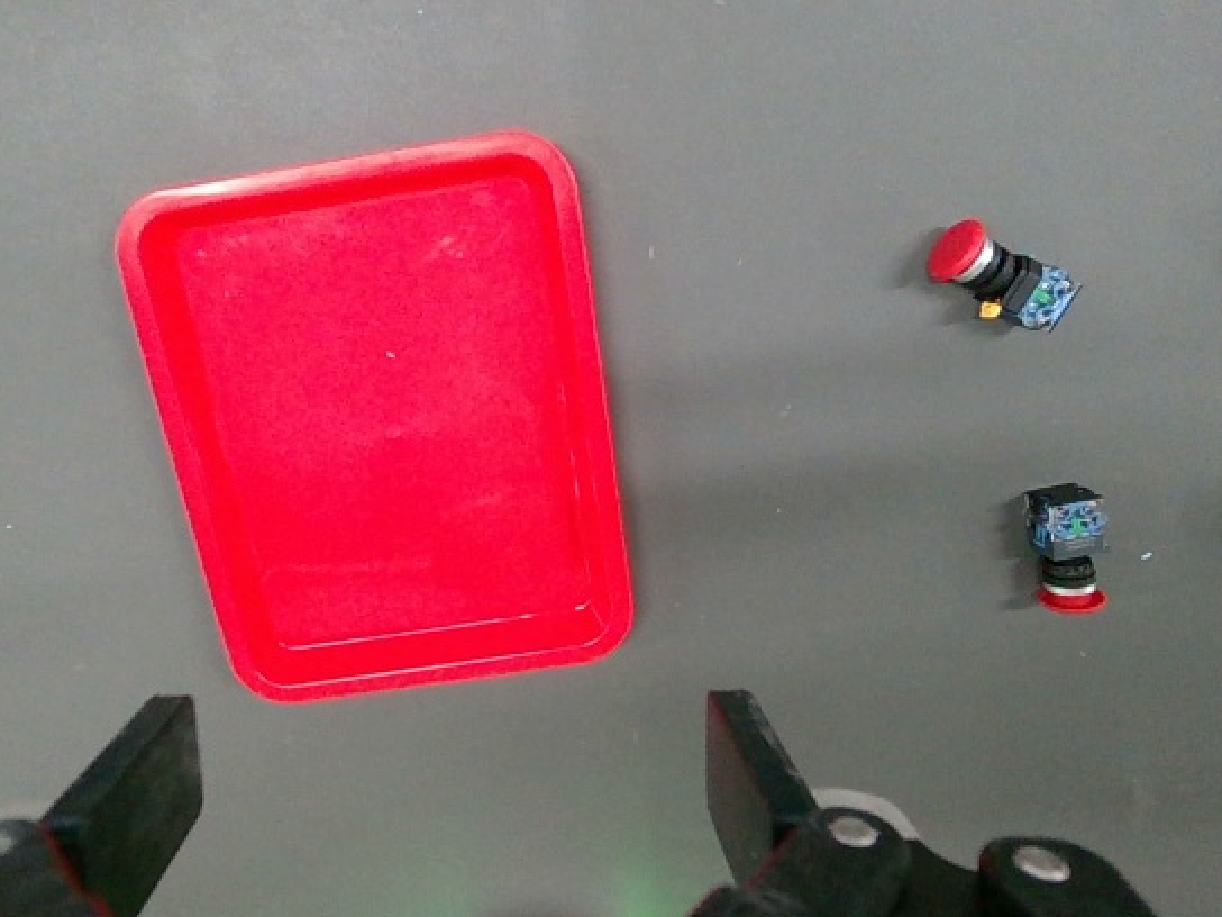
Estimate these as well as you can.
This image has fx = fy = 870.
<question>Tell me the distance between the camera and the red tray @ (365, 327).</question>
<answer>53.0 cm</answer>
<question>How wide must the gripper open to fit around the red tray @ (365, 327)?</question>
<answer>26.4 cm</answer>
